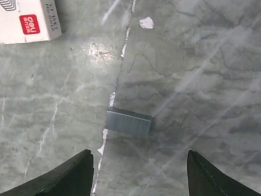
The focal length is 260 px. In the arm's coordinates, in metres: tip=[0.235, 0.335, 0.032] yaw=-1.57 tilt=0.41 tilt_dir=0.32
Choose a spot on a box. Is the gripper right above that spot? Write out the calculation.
Box: pixel (14, 1)
Where the gripper would land: (144, 139)
Error right in the picture: about -0.055 m
Error up in the picture: about 0.081 m
Picture right, in the arm's axes = (cos(yaw), sin(yaw)) = (cos(-1.57), sin(-1.57)) = (0.001, -1.000)
Picture up, in the arm's axes = (-sin(yaw), cos(yaw)) = (1.000, 0.001)
Move = error right * picture right + error up * picture up = -0.055 * (0.001, -1.000) + 0.081 * (1.000, 0.001) = (0.081, 0.055) m
Goal = tip + move = (0.235, 0.335) + (0.081, 0.055) = (0.316, 0.390) m
Length of the move = sqrt(0.081^2 + 0.055^2) = 0.098 m
Lined up (within 0.02 m)? 0.098 >= 0.02, so no
